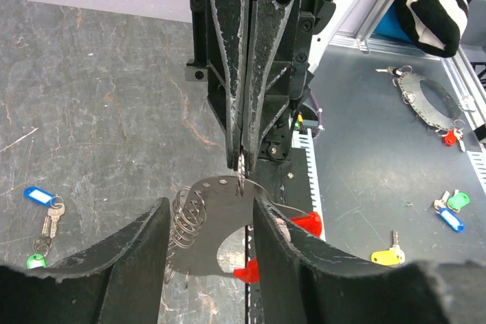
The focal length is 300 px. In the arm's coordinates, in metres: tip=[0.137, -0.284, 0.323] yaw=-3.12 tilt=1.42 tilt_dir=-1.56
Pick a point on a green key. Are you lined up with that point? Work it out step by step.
Green key: at (36, 259)
Spot straight below the gripper: (193, 291)
Gap right in the picture ≈ -0.219 m
Gap up in the picture ≈ 0.037 m
Picture right, in the arm's axes = (cos(yaw), sin(yaw)) = (cos(-3.12), sin(-3.12)) = (-1.000, -0.022)
Picture up, in the arm's axes = (-sin(yaw), cos(yaw)) = (0.022, -1.000)
Move = gap right · picture right + gap up · picture up = -0.219 · (-1.000, -0.022) + 0.037 · (0.022, -1.000) = (0.220, -0.032) m
Target = tip + move = (0.137, -0.284) + (0.220, -0.032) = (0.357, -0.316) m
Length of the move = √(0.220² + (-0.032)²) = 0.222 m
Lined up (within 0.02 m)? 0.222 ≥ 0.02, so no
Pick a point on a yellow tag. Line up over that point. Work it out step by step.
Yellow tag: at (384, 257)
Spot straight below the gripper: (193, 291)
Gap right in the picture ≈ 0.301 m
Gap up in the picture ≈ 0.052 m
Picture right, in the arm's axes = (cos(yaw), sin(yaw)) = (cos(-3.12), sin(-3.12)) = (-1.000, -0.022)
Picture up, in the arm's axes = (-sin(yaw), cos(yaw)) = (0.022, -1.000)
Move = gap right · picture right + gap up · picture up = 0.301 · (-1.000, -0.022) + 0.052 · (0.022, -1.000) = (-0.300, -0.059) m
Target = tip + move = (0.137, -0.284) + (-0.300, -0.059) = (-0.163, -0.343) m
Length of the move = √((-0.300)² + (-0.059)²) = 0.306 m
Already lined up (within 0.02 m)? 0.306 ≥ 0.02, so no
